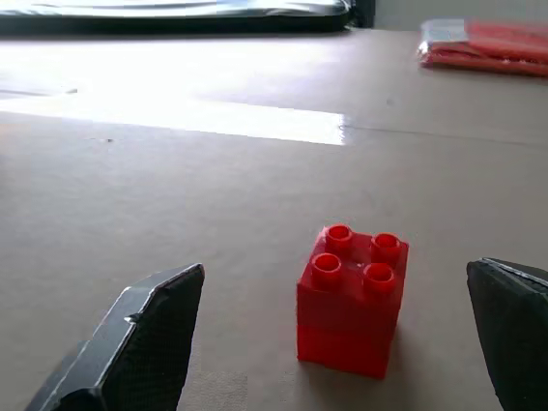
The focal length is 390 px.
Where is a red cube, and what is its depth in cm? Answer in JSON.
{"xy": [351, 284], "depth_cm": 12.0}
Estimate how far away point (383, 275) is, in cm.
11.9
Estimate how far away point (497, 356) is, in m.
0.083
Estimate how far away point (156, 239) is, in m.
0.190
